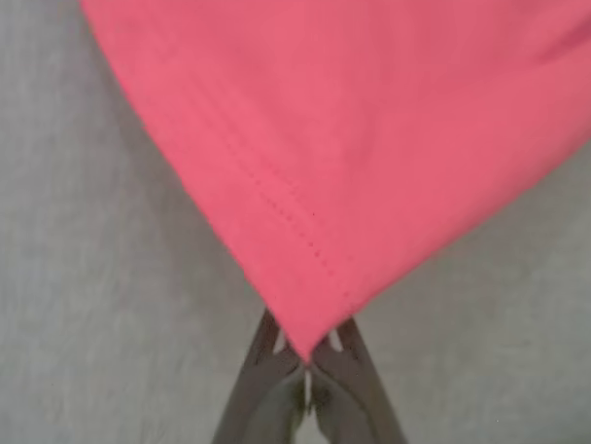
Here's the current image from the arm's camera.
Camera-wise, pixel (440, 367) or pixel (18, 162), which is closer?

pixel (18, 162)

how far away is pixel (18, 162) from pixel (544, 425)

about 236 millimetres

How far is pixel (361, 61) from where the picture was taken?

about 159 millimetres

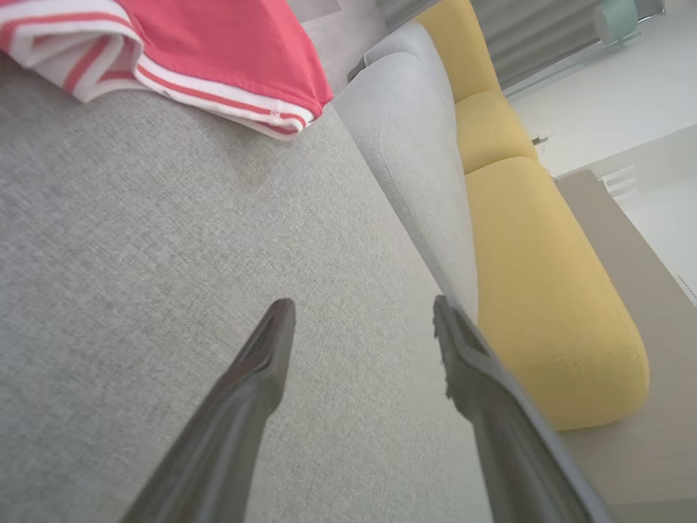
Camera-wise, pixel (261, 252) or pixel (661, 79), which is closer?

pixel (261, 252)

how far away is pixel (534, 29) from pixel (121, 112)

about 3950 millimetres

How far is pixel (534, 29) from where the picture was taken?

about 3088 millimetres

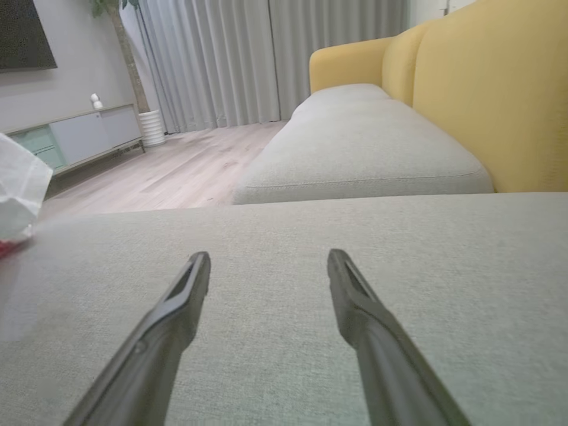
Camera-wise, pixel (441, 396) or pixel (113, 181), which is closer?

pixel (441, 396)

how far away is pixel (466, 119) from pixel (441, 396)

about 899 millimetres

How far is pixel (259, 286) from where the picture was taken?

about 260 millimetres

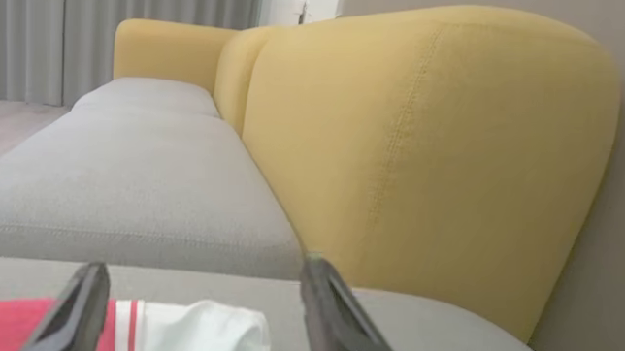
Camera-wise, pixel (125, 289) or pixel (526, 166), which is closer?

pixel (125, 289)

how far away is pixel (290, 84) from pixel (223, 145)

about 226 millimetres

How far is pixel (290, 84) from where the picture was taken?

about 1103 millimetres

